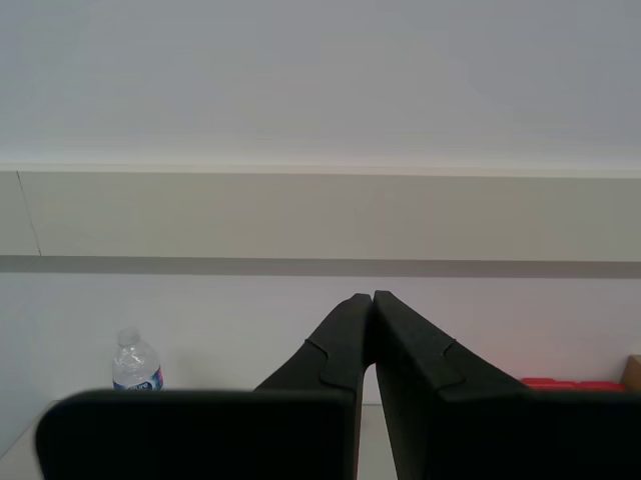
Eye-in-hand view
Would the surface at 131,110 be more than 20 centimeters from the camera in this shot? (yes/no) Yes
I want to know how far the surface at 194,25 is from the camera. About 41.5 centimeters
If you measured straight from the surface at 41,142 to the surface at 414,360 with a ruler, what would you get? About 54.8 centimeters
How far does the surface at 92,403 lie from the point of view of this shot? About 3.3 centimeters
